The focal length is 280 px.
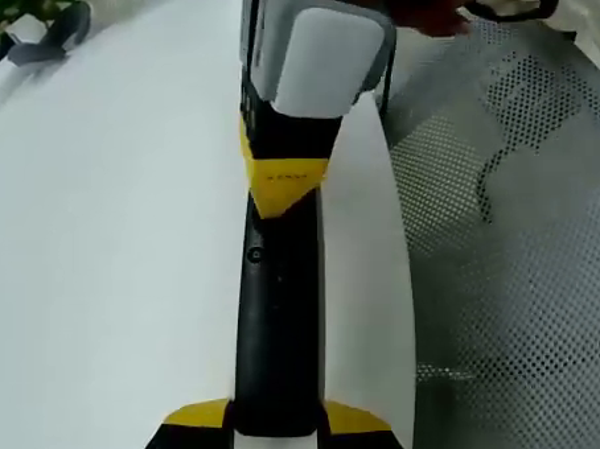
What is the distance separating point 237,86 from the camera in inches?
8.81

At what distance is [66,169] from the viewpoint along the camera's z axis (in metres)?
0.171

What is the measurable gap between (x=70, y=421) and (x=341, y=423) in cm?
15.8

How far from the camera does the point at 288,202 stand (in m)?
0.121

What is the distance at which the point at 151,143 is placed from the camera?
186mm

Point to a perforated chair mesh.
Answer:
(542,280)

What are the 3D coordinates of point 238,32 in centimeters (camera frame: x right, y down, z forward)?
(-6.9, -24.5, 28.4)

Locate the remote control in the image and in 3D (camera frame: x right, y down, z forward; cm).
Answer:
(275, 321), at (-1.1, 4.6, 12.7)

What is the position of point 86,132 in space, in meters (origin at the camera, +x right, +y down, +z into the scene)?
(-0.190, -0.093, 0.191)

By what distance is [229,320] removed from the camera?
0.443 ft

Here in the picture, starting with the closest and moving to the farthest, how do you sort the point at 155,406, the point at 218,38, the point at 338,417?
1. the point at 338,417
2. the point at 155,406
3. the point at 218,38

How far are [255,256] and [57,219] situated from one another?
158mm

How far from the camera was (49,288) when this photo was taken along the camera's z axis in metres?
0.127

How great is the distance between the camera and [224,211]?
16.4 centimetres

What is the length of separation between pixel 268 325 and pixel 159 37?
38.6cm

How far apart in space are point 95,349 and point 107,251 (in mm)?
61

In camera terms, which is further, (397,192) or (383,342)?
(397,192)

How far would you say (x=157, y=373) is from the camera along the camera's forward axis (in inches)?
4.60

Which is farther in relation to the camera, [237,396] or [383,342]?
[383,342]
